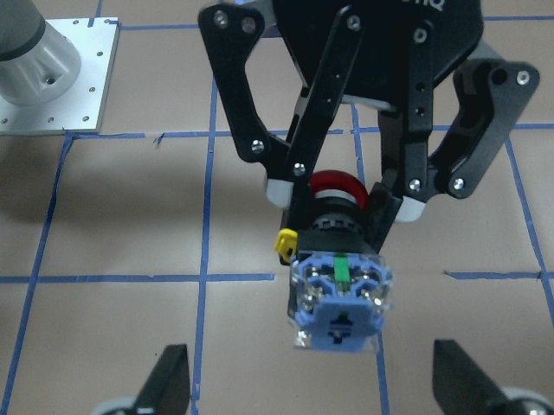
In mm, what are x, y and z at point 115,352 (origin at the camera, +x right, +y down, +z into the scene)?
(-219, 195, 540)

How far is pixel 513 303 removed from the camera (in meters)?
0.54

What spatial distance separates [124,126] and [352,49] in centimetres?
58.1

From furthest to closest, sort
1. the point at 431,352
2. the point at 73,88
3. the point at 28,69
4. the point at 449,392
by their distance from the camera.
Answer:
the point at 73,88, the point at 28,69, the point at 431,352, the point at 449,392

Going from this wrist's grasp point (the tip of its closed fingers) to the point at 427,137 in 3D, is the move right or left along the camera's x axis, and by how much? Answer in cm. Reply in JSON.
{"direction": "right", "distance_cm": 6.3}

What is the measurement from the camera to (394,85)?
197 mm

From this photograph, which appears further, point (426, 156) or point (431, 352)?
point (431, 352)

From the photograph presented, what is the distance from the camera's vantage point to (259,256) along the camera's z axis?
1.918ft

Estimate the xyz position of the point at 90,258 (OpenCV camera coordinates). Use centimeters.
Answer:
(-27.8, 7.5, 59.4)

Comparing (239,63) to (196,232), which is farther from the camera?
(196,232)

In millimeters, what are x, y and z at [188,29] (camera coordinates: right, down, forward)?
(-172, -338, 763)

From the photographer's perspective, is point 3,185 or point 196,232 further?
point 3,185

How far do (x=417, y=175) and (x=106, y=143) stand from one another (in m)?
0.59

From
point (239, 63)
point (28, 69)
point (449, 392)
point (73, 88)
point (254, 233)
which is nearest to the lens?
point (449, 392)

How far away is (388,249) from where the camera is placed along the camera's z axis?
58.1 centimetres

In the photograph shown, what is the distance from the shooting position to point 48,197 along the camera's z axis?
63.6 cm

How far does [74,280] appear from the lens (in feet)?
1.91

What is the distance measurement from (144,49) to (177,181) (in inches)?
11.40

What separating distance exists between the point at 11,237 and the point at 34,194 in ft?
0.24

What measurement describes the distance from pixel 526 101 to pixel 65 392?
0.59 metres

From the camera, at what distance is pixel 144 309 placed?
561 mm

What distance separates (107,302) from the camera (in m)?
0.57

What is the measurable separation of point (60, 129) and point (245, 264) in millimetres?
394

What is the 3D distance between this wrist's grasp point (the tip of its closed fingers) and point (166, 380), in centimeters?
6.1

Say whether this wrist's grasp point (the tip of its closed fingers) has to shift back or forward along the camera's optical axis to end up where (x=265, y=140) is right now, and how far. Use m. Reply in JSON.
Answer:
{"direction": "forward", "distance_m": 0.048}

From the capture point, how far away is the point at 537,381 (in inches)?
19.89

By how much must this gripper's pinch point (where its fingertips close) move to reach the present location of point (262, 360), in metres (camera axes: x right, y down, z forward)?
(-0.033, 0.144, 0.369)
